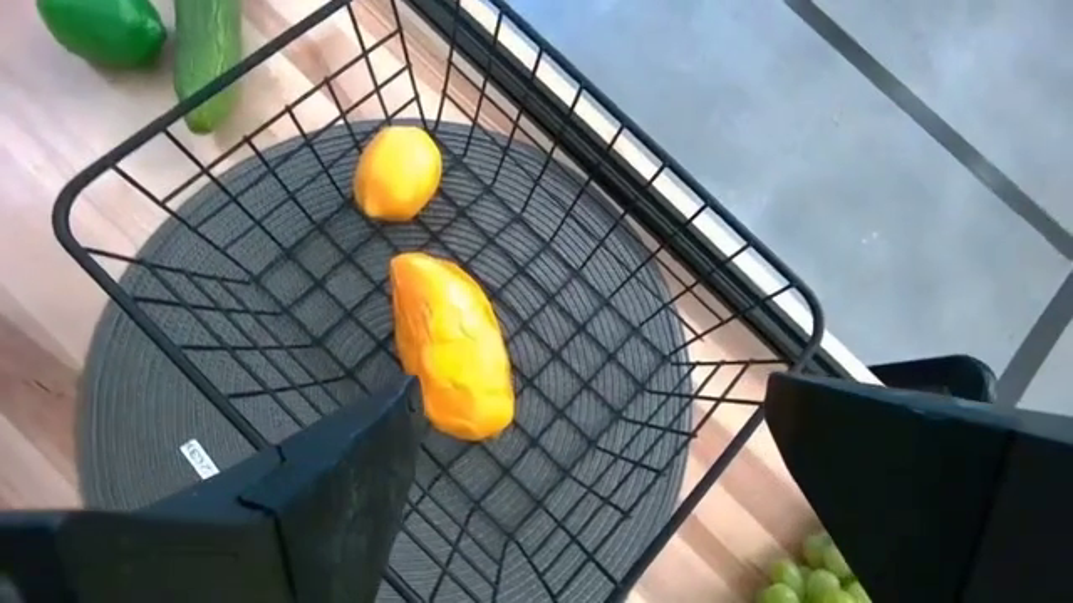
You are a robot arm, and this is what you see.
Please estimate how far the lemon at <398, 173> lies from the orange mango at <453, 342>. Answer in m. 0.116 metres
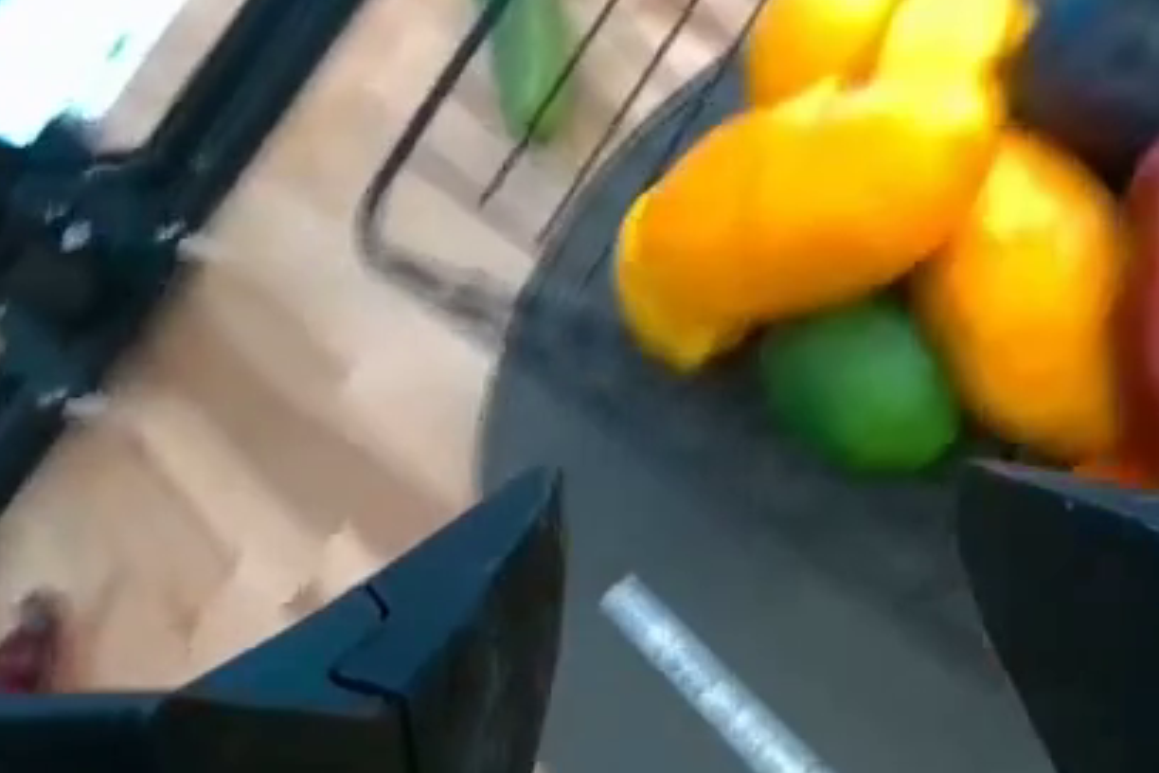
Please estimate how far the green fruit at <859, 385> lies from the orange mango at <822, 214>. Answer in m. 0.051 metres
